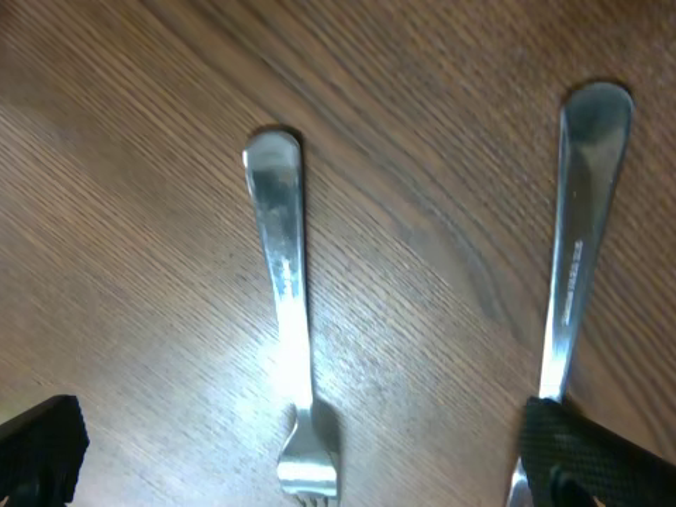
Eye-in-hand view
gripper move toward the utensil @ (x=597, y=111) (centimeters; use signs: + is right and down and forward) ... +8.7, -5.3, +6.5
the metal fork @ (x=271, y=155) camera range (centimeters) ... 15.3
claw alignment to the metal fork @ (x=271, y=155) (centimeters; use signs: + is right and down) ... -0.9, -3.7
